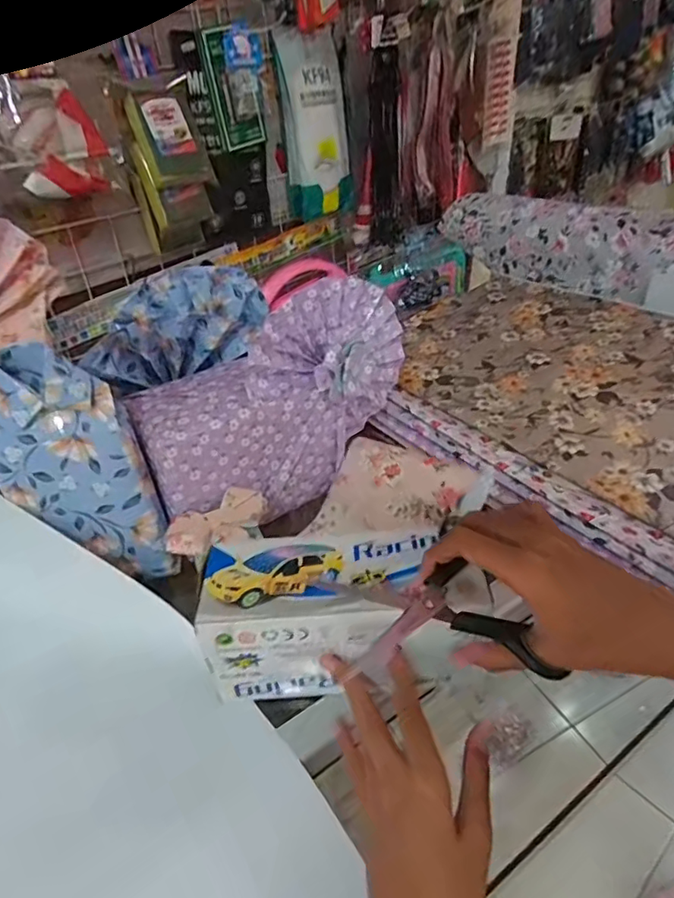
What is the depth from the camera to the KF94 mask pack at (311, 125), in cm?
84.3
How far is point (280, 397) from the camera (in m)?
0.475
